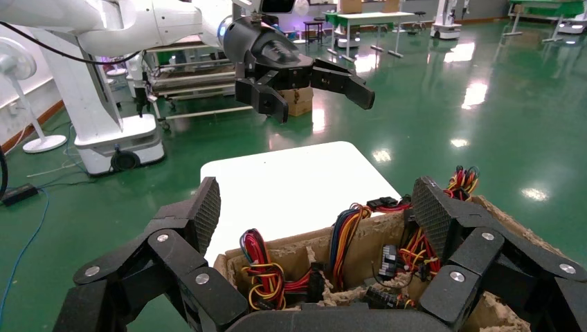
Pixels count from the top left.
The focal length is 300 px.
Looking at this photo, what's the depth of point (89, 155)?
A: 0.97 meters
B: 0.47 meters
C: 2.00 meters
Answer: C
Looking at this photo, what's the depth of point (99, 174)?
A: 2.07 meters
B: 1.35 meters
Answer: A
Looking at this photo, what's the depth of point (401, 236)?
A: 0.45 meters
B: 0.68 meters
C: 0.30 meters
Answer: A
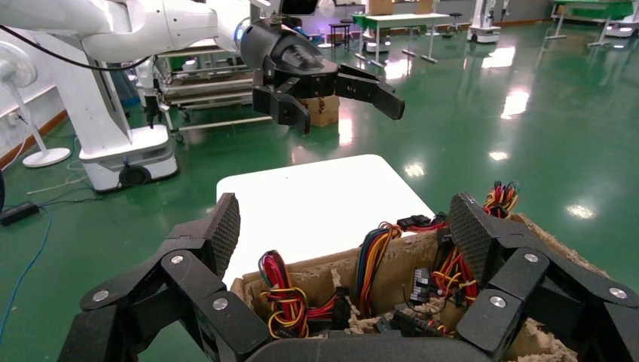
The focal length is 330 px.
Looking at this photo, what's the depth of point (520, 343)?
A: 0.36 meters
B: 0.22 meters
Answer: A
Looking at this photo, what's the depth of point (340, 297)?
A: 0.62 meters
B: 1.04 meters
C: 1.74 meters
D: 0.37 meters
Answer: D
Looking at this photo, what's the depth of point (447, 305)?
A: 0.26 meters
B: 0.37 meters
C: 0.54 meters
D: 0.18 meters
Answer: B
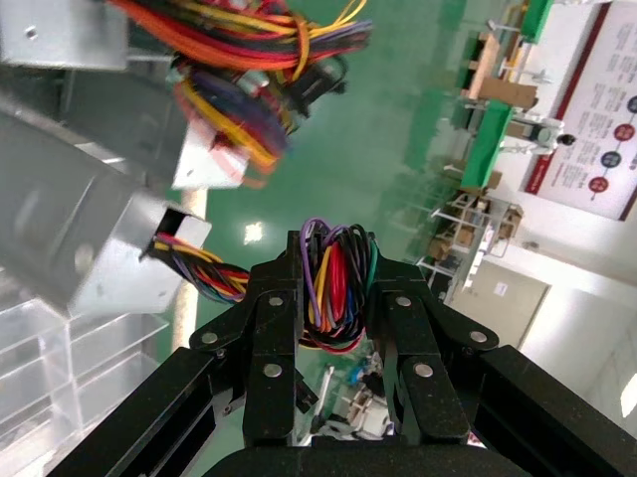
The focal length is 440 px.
Looking at this photo, what's the depth of point (244, 82)?
A: 0.49 meters
B: 0.27 meters
Answer: B
Looking at this photo, what's the depth of point (238, 112)?
A: 0.50 meters
B: 0.27 meters
C: 0.15 meters
Answer: B
Looking at this photo, what's the depth of point (434, 372)?
A: 0.09 meters
B: 0.05 meters
Answer: A
